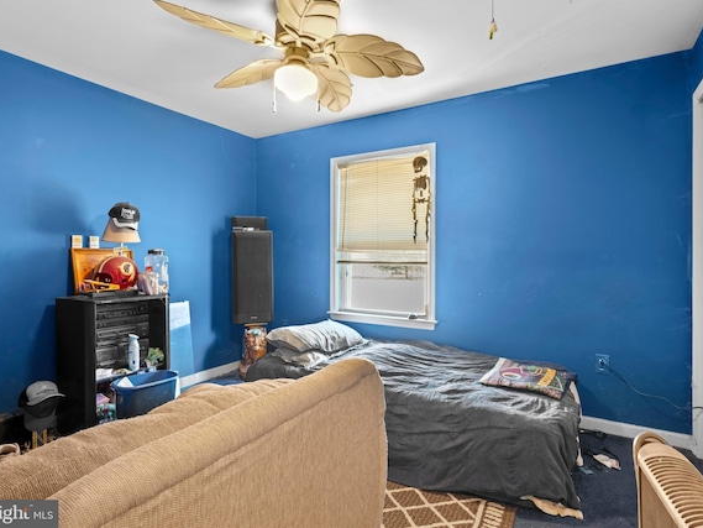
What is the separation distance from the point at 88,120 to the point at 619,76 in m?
3.87

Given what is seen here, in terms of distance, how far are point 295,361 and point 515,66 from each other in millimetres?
2620

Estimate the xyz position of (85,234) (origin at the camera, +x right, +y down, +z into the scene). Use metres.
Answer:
(-2.02, -0.23, 3.10)

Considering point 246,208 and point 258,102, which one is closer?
point 258,102

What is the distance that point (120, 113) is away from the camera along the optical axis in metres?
3.29

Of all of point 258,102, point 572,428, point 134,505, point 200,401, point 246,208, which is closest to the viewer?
point 134,505

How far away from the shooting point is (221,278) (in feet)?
13.7

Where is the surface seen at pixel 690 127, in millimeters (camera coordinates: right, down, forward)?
(2148, -862, 2411)

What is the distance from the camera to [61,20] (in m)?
2.33

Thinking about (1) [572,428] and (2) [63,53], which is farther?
(2) [63,53]

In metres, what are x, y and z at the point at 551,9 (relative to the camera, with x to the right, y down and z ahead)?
(1.08, -1.37, 2.08)

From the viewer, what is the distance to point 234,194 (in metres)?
4.27

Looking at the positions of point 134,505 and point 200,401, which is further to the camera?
point 200,401

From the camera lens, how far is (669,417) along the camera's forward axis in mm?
2477

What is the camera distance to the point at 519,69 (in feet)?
9.05

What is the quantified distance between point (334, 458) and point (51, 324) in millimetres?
2827

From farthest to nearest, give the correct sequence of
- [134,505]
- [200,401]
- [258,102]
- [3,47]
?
[258,102] > [3,47] > [200,401] > [134,505]

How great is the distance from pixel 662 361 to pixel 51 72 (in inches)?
182

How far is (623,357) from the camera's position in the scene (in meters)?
2.61

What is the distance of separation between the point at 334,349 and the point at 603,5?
277cm

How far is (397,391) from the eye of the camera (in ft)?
7.69

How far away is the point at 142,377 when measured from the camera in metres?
2.91

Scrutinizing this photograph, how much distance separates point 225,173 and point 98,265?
1574 mm
